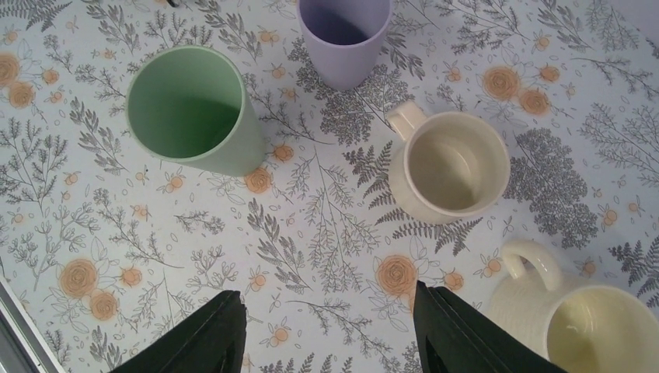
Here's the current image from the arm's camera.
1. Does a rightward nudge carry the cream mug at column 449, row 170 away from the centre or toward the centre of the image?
away from the centre
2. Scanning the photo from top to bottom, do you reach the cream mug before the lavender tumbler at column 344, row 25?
no
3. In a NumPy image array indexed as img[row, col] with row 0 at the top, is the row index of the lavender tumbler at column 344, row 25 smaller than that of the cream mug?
yes
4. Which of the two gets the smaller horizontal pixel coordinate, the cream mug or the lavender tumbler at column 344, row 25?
the lavender tumbler
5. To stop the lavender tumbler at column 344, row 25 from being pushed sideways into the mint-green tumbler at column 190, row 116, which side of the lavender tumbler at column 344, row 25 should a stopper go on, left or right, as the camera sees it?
left
